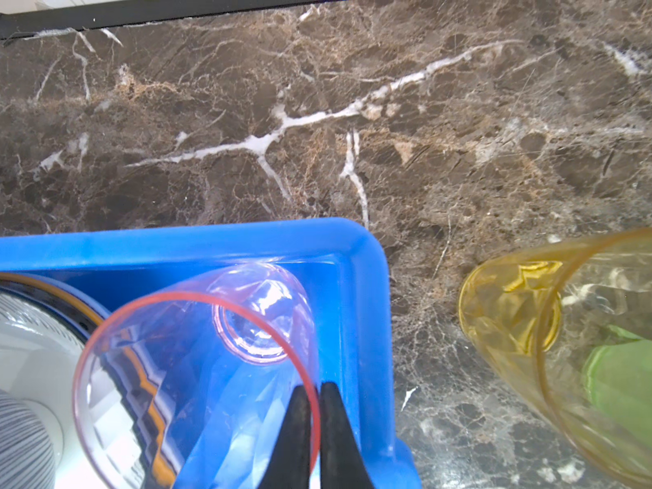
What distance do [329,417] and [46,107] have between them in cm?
29.0

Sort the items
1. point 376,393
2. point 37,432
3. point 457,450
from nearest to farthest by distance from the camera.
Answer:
point 376,393 < point 37,432 < point 457,450

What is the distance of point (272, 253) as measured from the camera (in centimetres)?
9.5

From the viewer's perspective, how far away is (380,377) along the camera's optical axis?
94 millimetres

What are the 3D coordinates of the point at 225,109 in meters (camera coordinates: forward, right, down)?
(0.198, -0.074, -0.093)

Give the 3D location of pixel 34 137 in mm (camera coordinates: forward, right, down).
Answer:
(202, -225, -77)

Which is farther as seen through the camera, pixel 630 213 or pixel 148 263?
pixel 630 213

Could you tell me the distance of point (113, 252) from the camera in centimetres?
9.7

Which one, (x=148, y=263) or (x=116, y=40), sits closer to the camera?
(x=148, y=263)

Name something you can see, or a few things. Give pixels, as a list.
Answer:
- green tumbler (644, 381)
- pink tumbler (196, 368)
- yellow tumbler (518, 305)

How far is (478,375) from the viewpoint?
18.8cm

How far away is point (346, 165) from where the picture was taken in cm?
19.4

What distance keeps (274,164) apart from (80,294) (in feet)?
0.453

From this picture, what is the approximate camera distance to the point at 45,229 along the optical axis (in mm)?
199

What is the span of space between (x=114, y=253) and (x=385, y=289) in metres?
0.098

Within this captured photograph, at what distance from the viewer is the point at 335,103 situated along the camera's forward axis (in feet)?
0.643

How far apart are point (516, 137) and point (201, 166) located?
0.729ft

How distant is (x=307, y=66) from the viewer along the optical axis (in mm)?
198
